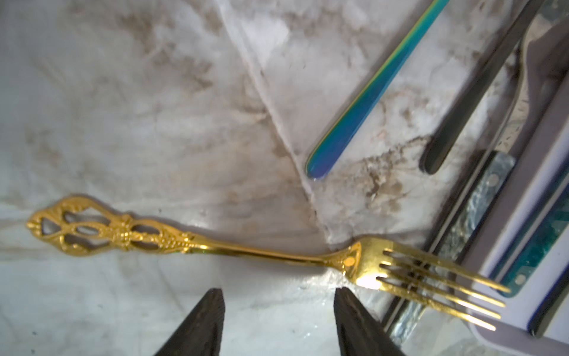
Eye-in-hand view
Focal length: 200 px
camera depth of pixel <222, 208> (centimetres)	9.4
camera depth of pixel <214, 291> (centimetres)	9.1
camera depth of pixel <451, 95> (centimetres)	9.5
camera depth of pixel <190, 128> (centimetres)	8.6
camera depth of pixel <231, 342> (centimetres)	10.9
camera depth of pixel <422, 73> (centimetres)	9.1
